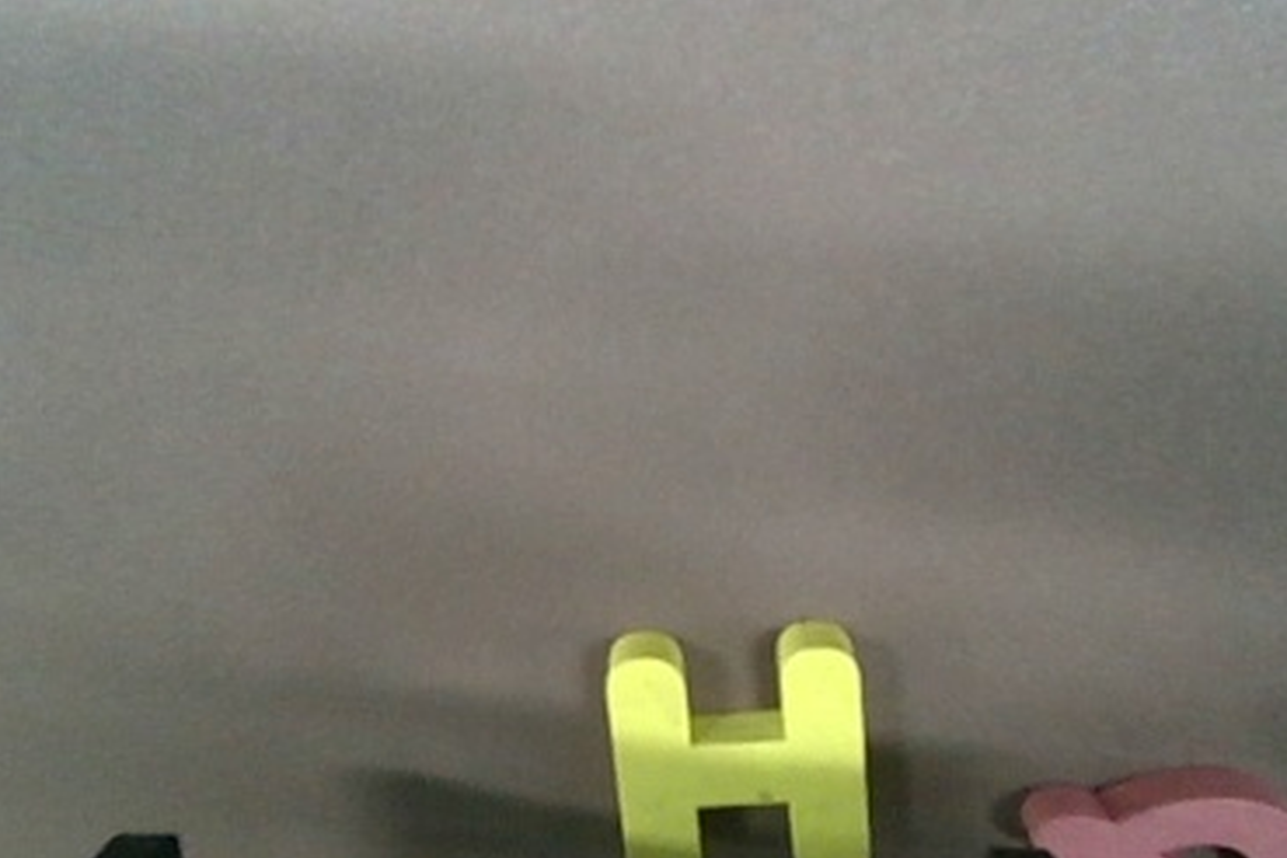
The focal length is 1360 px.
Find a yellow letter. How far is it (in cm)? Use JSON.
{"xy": [793, 755], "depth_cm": 15.9}
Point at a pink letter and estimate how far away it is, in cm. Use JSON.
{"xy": [1114, 838], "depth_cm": 16.1}
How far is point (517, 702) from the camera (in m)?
0.167
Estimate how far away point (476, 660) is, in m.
0.166
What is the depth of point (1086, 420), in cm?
15.4
